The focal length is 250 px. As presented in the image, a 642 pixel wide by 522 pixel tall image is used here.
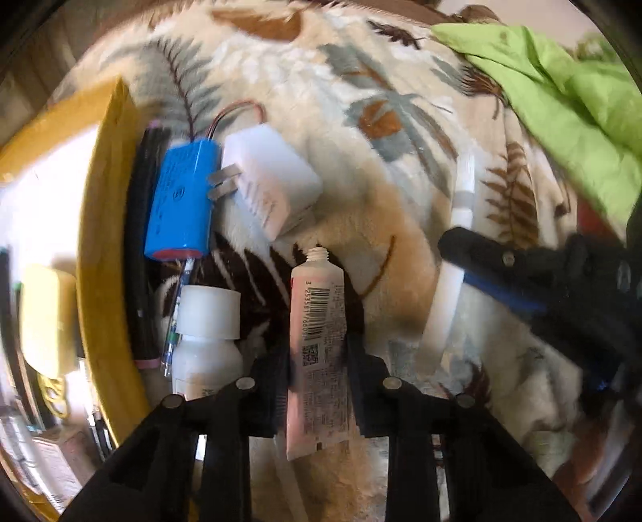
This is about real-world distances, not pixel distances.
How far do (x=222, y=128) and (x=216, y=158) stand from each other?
0.109 ft

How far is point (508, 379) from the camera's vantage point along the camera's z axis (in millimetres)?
136

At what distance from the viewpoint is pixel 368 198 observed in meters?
0.13

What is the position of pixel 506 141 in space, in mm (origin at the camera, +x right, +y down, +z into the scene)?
(197, -136, 177)

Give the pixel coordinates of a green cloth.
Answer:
(562, 96)

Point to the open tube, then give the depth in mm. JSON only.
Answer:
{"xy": [319, 349], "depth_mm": 105}

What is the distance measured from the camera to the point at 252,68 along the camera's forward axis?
5.34 inches

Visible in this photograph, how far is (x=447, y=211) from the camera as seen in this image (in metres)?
0.15

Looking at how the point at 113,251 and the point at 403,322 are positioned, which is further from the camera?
the point at 403,322

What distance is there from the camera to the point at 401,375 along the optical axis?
0.402 ft

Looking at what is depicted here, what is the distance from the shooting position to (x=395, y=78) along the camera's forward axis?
0.548 ft

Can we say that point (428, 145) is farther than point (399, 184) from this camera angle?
Yes

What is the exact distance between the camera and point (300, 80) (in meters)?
0.14

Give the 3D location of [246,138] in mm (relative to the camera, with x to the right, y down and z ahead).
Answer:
(-31, -58, 94)

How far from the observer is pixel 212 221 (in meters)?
0.12

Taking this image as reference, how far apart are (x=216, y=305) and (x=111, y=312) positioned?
51 millimetres

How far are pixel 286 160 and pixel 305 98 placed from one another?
0.08 meters

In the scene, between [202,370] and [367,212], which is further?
[367,212]
